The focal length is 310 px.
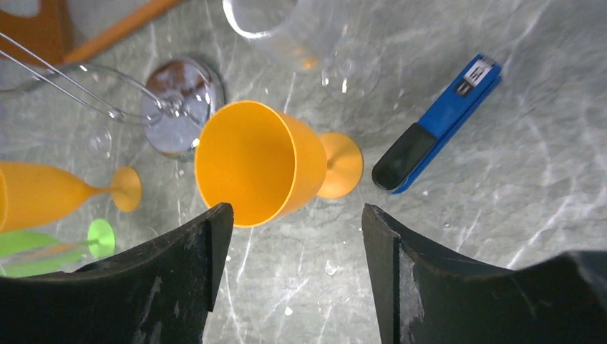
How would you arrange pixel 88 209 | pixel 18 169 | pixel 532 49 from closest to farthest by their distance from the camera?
pixel 532 49 → pixel 18 169 → pixel 88 209

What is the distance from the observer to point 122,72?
503 mm

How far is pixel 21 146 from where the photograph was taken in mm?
636

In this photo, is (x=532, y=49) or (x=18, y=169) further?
(x=18, y=169)

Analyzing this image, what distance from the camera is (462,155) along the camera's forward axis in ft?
0.98

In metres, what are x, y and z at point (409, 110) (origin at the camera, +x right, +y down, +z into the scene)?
(0.103, -0.062, 0.318)

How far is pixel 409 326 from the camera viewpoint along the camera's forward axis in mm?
78

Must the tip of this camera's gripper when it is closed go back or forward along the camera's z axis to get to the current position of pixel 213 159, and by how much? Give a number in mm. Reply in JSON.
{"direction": "forward", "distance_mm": 81}

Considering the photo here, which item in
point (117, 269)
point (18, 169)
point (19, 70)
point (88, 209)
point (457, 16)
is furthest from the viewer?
point (19, 70)

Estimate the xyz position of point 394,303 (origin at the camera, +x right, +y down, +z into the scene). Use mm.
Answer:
(25, 39, 91)

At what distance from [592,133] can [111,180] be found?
0.62 m

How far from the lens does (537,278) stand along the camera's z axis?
0.127 ft

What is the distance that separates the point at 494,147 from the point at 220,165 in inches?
9.69

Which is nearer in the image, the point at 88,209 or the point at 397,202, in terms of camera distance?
the point at 397,202

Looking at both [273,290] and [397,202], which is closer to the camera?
[397,202]

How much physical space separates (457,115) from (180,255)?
0.24 meters

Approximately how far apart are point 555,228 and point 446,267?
27.5 cm

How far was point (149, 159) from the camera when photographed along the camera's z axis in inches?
18.78

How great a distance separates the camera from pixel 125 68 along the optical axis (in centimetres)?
49.9

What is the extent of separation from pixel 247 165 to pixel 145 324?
19.0 centimetres

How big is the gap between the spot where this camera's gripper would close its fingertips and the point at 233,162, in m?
0.11

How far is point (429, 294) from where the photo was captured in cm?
6.5

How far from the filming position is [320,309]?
1.185 feet

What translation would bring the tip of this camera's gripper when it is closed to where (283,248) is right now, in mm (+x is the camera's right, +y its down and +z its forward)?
(-25, 76, 232)

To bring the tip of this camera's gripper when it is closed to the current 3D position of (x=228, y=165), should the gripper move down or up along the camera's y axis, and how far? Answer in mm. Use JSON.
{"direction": "up", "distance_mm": 23}

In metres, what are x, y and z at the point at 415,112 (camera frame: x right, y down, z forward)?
(0.109, -0.060, 0.316)
